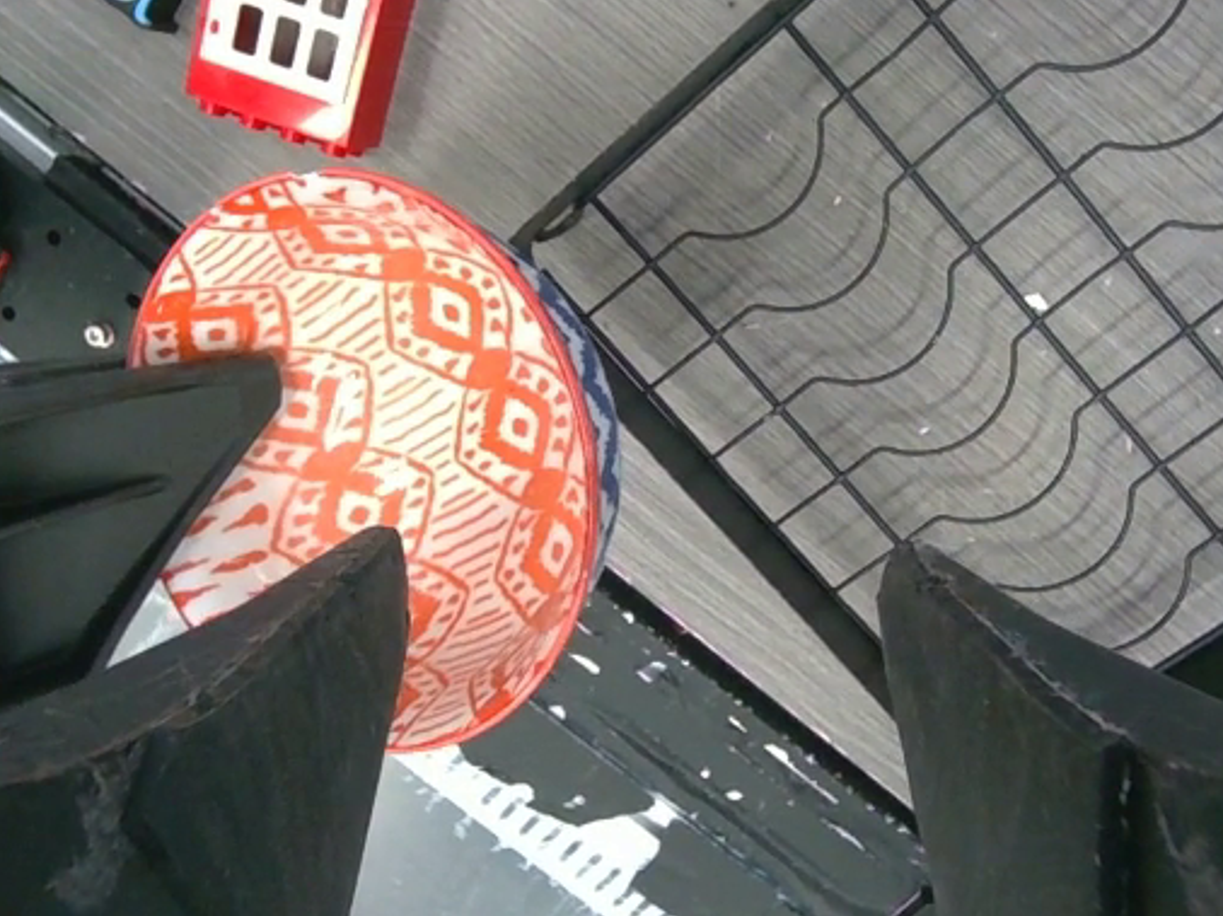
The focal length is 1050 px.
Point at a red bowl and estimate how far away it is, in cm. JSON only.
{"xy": [400, 419], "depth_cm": 24.5}
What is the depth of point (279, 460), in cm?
24.4
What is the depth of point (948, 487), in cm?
39.6
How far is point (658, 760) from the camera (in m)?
0.460
